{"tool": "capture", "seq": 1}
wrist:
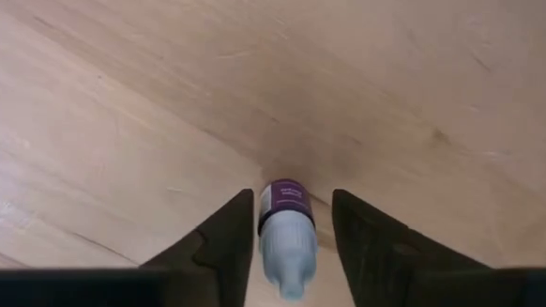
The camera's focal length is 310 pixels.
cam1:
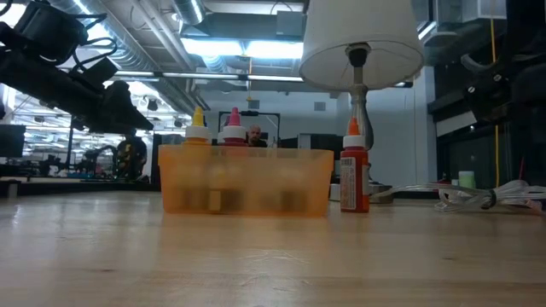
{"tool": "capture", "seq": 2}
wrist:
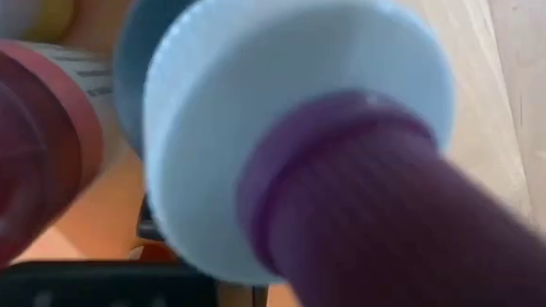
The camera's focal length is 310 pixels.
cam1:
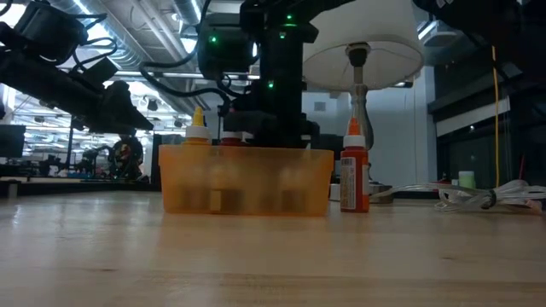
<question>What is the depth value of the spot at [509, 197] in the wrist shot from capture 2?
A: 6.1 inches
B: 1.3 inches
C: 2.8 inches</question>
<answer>A</answer>
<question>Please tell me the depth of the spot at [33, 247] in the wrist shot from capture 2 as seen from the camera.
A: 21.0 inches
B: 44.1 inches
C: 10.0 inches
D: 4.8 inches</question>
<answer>D</answer>
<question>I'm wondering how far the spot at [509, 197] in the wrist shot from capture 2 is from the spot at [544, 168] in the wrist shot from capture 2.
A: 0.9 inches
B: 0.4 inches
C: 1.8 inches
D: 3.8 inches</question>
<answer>A</answer>
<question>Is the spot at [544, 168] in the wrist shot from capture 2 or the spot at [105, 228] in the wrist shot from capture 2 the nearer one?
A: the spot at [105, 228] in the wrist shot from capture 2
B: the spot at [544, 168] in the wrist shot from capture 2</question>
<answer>A</answer>
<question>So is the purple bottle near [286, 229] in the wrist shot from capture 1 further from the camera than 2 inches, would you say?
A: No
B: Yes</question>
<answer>B</answer>
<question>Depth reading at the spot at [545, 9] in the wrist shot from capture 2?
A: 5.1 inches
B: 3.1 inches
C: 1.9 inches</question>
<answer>A</answer>
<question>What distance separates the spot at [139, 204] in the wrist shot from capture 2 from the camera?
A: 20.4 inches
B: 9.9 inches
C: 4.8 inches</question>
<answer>C</answer>
